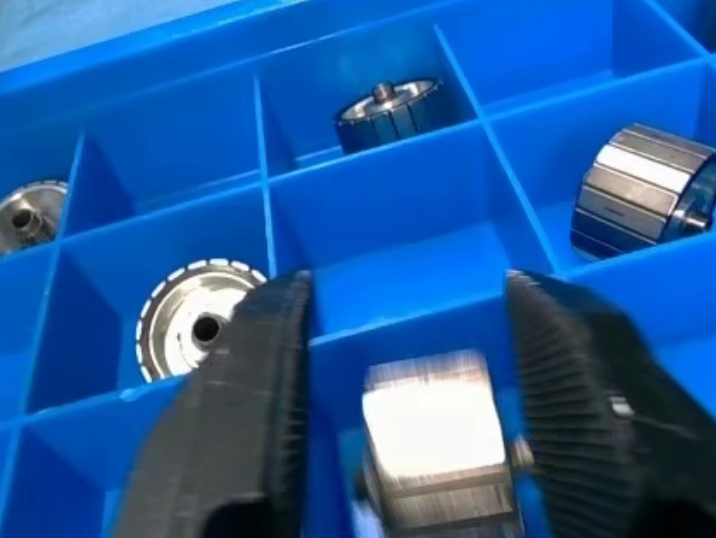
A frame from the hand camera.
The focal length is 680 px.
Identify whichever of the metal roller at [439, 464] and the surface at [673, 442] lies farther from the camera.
the metal roller at [439, 464]
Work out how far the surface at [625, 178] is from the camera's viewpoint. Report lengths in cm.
roughly 14.0 cm
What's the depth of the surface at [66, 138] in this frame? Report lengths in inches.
roughly 7.2 in
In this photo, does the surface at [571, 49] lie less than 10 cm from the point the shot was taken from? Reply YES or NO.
NO
